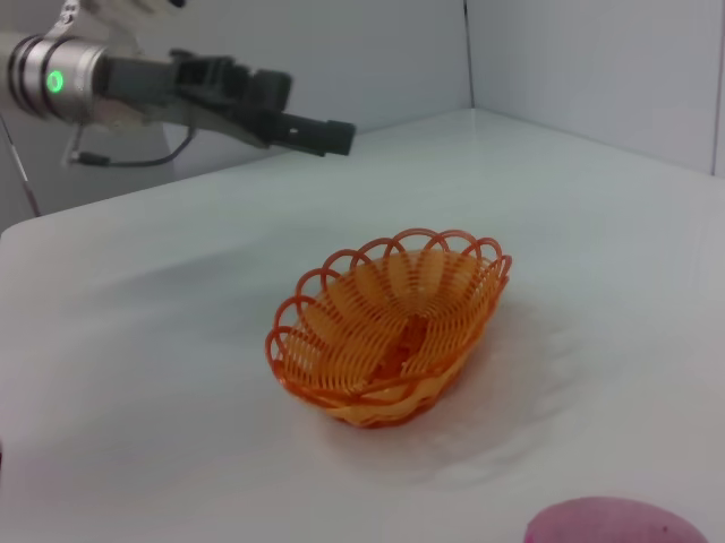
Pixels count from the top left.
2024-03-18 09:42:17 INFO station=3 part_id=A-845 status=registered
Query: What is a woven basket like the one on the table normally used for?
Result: Holding fruit, bread or small items
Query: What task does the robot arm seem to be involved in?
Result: Possibly moving an item to or from a container
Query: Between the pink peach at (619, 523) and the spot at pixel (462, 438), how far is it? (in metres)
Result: About 0.11m apart.
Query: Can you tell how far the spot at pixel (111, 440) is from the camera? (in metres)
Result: Its depth is about 0.37m.
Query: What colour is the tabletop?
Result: The tabletop is white.
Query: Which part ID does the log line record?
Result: The log line records part ID A-845.
